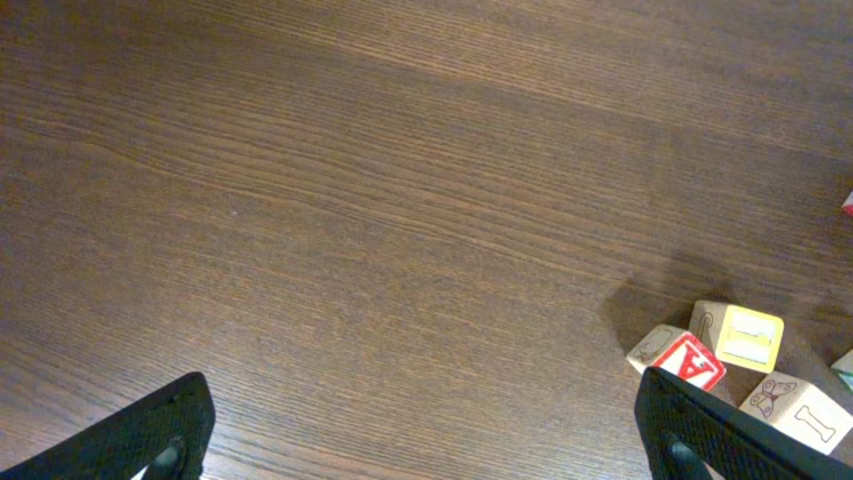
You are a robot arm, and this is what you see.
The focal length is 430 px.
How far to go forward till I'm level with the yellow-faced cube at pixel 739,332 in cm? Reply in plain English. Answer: Depth-wise, along the approach, the yellow-faced cube at pixel 739,332 lies in front of the fingers by 11 cm.
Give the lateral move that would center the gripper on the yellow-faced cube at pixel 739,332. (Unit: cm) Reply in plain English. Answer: Lining my fingers up with the yellow-faced cube at pixel 739,332 takes a sideways move of 17 cm right.
